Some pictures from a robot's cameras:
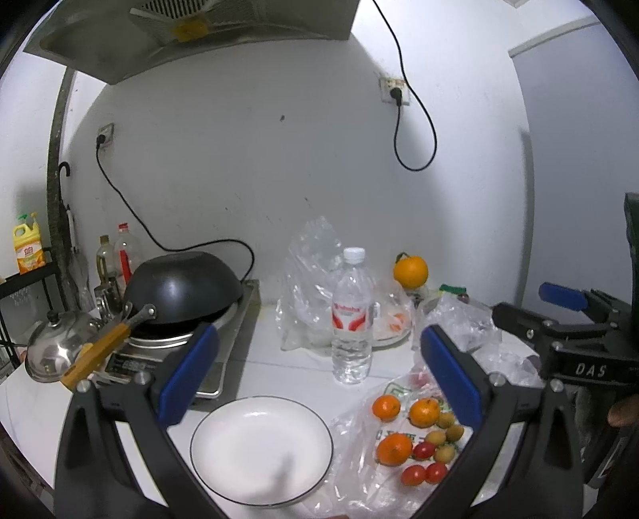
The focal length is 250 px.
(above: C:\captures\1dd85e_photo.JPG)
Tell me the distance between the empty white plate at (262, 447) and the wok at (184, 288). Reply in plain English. roughly 12.7 inches
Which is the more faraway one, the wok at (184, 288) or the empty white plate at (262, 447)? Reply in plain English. Farther: the wok
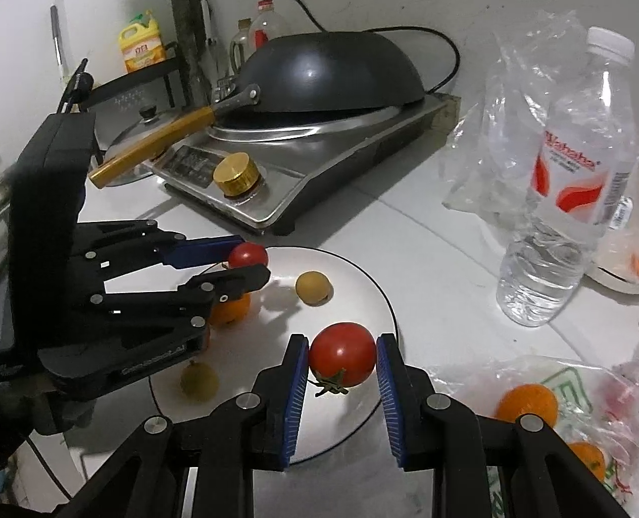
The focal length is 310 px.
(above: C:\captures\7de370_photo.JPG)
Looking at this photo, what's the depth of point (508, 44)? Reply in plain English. 7.2 inches.
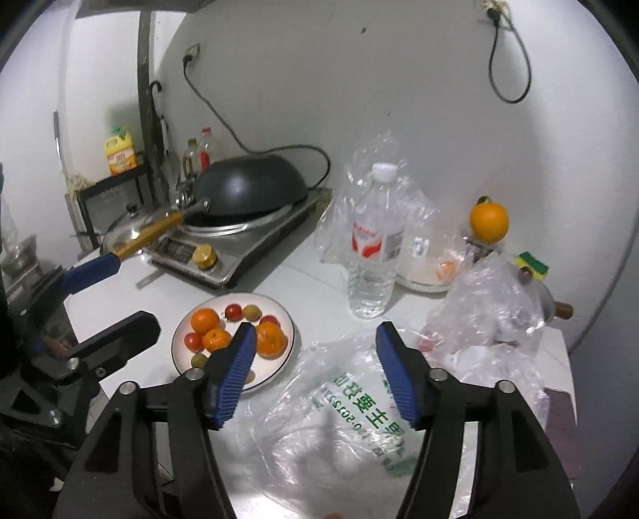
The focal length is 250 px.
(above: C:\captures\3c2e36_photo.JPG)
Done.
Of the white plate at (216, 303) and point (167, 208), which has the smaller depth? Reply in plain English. The white plate at (216, 303) is closer to the camera.
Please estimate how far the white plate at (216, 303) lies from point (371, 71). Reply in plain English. Straight line: 24.3 inches.
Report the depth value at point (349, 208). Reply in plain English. Somewhere near 16.4 inches.
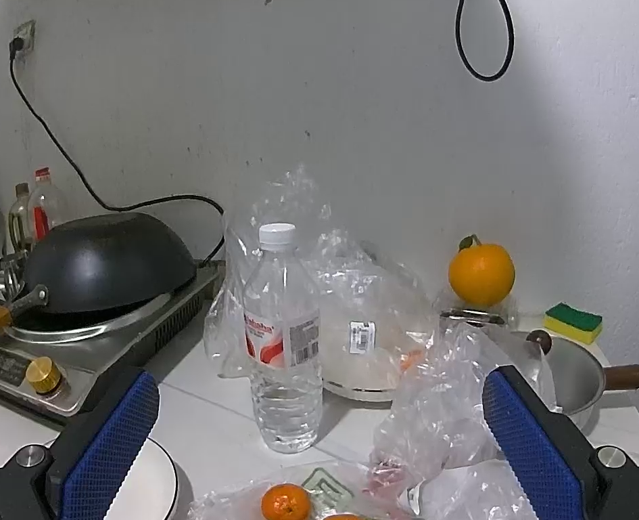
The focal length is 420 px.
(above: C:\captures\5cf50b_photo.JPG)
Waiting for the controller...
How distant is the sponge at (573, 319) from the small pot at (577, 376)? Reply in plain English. 8.3 inches or so.
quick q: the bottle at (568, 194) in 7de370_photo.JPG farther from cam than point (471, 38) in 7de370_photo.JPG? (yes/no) No.
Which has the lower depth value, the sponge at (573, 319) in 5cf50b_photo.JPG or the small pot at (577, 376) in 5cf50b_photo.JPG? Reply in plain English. I'd say the small pot.
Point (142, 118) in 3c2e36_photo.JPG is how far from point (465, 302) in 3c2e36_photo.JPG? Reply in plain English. About 50.9 inches, straight-line.
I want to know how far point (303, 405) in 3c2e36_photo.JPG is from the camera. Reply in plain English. 10.0 inches or so.
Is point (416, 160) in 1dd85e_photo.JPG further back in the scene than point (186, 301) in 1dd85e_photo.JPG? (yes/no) Yes.
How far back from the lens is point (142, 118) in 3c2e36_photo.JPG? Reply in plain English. Roughly 30.0 inches from the viewpoint.
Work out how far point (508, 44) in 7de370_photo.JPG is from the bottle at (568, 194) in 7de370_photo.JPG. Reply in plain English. Estimated: 6.3 inches.
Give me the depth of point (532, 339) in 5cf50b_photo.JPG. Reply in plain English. About 14.7 inches.
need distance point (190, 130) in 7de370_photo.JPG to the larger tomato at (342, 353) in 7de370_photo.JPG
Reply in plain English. roughly 13.9 inches
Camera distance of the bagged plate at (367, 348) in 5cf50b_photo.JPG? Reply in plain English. 17.9 inches, roughly.
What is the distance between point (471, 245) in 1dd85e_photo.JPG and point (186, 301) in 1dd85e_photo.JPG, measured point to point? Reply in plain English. Close to 32.5 inches.
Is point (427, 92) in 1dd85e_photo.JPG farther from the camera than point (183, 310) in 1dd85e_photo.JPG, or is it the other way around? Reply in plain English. Point (427, 92) in 1dd85e_photo.JPG, I'd say.
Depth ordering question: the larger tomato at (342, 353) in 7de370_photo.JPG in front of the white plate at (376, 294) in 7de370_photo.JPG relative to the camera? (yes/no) Yes.
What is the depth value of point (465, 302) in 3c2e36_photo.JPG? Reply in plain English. It's 9.9 inches away.
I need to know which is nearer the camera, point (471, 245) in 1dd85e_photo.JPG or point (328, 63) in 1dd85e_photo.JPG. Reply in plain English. Point (328, 63) in 1dd85e_photo.JPG sits closer.
